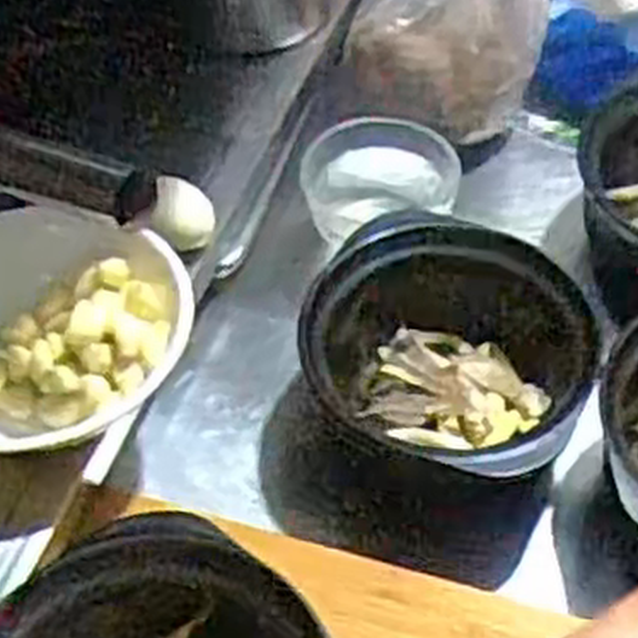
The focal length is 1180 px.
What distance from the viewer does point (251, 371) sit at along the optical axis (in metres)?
0.747

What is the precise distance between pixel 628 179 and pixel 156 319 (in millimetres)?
337

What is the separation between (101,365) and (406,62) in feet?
1.063

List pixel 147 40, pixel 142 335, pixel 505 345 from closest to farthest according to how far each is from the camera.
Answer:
pixel 142 335 < pixel 505 345 < pixel 147 40

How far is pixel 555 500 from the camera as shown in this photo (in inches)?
27.00

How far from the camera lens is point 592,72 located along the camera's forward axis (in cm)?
86.9

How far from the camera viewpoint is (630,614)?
1.177 ft

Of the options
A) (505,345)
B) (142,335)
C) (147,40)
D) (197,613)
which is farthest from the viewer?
(147,40)

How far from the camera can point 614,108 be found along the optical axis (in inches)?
30.95

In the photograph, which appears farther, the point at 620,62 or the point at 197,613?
the point at 620,62

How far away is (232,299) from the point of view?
30.46 inches

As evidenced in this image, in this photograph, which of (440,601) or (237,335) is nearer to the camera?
(440,601)

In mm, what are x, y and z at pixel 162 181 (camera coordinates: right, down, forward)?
(-94, -82, 735)

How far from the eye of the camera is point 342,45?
83.5 centimetres

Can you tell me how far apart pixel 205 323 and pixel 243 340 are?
0.028 m

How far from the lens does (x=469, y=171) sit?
863 millimetres

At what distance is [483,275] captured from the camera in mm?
703

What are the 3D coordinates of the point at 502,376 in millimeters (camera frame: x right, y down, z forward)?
(111, 35, 714)

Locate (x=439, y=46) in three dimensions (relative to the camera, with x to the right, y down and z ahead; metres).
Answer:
(0.083, -0.185, 0.821)

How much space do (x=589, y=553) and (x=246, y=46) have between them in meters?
0.418

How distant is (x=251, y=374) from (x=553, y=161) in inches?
11.32

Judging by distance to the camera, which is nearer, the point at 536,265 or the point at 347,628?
the point at 347,628

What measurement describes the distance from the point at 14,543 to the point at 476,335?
29.5 cm
